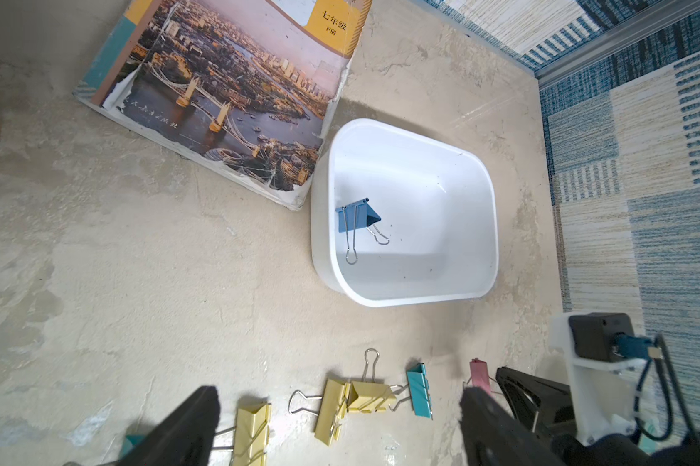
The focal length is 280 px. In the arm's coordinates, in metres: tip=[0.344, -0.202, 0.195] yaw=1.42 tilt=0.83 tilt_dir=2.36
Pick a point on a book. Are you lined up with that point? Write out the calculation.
Book: at (221, 77)
Spot straight below the gripper: (231, 336)
Gap right in the image ≈ -0.026 m
Gap up in the image ≈ 0.205 m
Image right, in the arm's axes = (cos(yaw), sin(yaw)) = (cos(1.42), sin(1.42)) = (0.150, 0.989)
Image up, in the arm's axes = (-sin(yaw), cos(yaw)) = (-0.989, 0.150)
Move = gap right × image right + gap up × image up = -0.026 × (0.150, 0.989) + 0.205 × (-0.989, 0.150) = (-0.207, 0.005) m
Target = tip + move = (0.344, -0.202) + (-0.207, 0.005) = (0.137, -0.197) m
Distance to move = √((-0.207)² + 0.005²) = 0.207 m
Lined up (within 0.02 m)? 0.207 ≥ 0.02, so no
